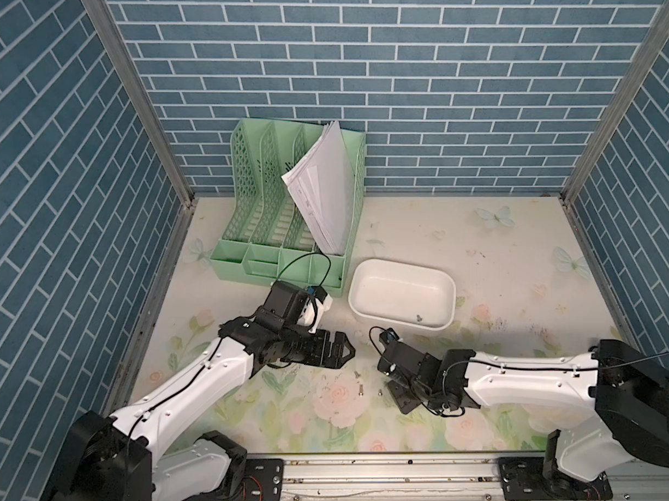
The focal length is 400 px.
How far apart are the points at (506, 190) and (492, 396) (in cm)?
85.0
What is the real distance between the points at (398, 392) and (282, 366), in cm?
22.2
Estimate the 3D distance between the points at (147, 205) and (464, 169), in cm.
88.8
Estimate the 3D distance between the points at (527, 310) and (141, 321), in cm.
96.8
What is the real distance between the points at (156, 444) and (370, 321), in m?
0.538
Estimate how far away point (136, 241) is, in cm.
100.3
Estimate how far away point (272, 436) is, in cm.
80.5
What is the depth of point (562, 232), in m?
1.153
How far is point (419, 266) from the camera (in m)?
1.004
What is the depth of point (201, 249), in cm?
110.3
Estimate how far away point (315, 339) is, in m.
0.739
